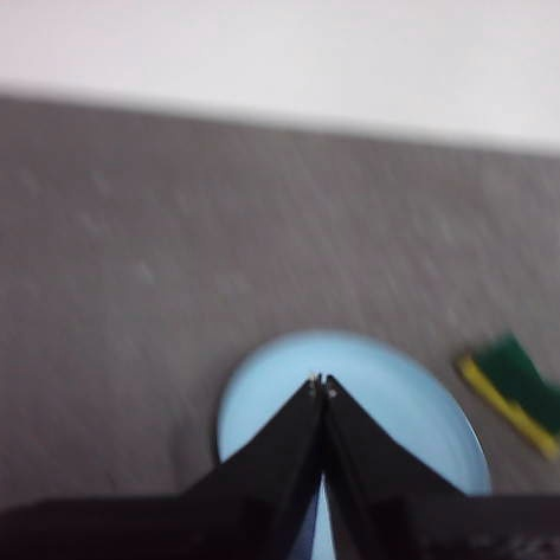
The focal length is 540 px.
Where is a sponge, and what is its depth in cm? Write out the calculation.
Position in the image: (525, 393)
Edge pixels: (501, 414), (539, 373)
Size in the image = sqrt((539 - 501)^2 + (414 - 373)^2) = 56 px
Real size ≈ 5.1 cm
Distance from the camera = focal length * real size / size in the image = 540 * 5.1 / 56 = 49.2 cm
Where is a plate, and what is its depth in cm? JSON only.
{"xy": [409, 409], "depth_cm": 44.4}
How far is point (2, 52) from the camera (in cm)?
61.6
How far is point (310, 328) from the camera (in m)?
0.489
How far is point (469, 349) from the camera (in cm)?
53.6
